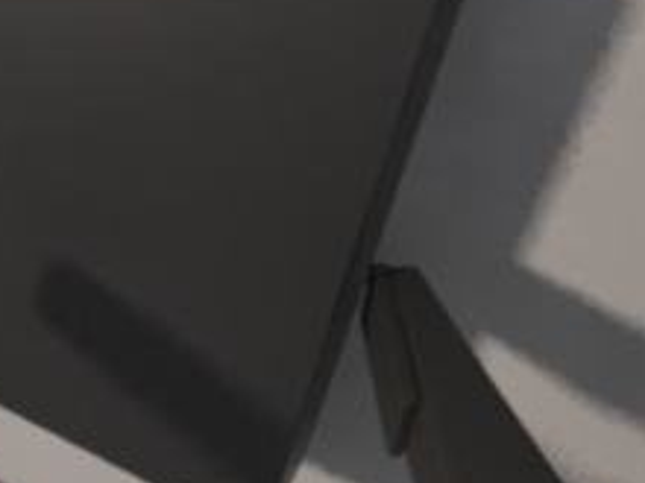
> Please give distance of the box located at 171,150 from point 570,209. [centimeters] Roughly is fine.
roughly 6 cm
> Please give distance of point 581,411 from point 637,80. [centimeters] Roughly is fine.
roughly 5 cm
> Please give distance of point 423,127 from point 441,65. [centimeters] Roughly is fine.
roughly 1 cm
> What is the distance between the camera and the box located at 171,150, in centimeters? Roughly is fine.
roughly 12 cm
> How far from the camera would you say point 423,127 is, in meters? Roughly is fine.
roughly 0.13 m
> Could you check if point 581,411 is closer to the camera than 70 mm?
no
